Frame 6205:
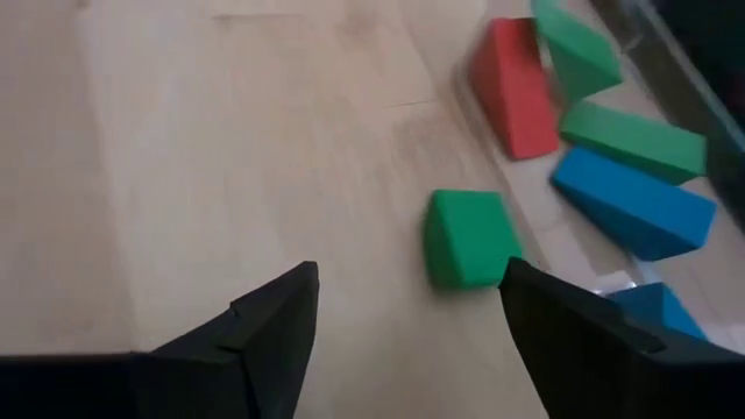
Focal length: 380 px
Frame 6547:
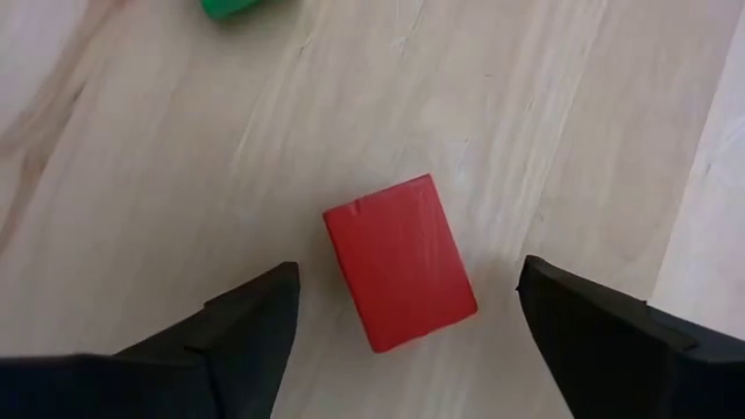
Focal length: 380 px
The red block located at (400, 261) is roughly 0.029 m across.
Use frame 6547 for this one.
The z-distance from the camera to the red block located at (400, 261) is 0.094 m.
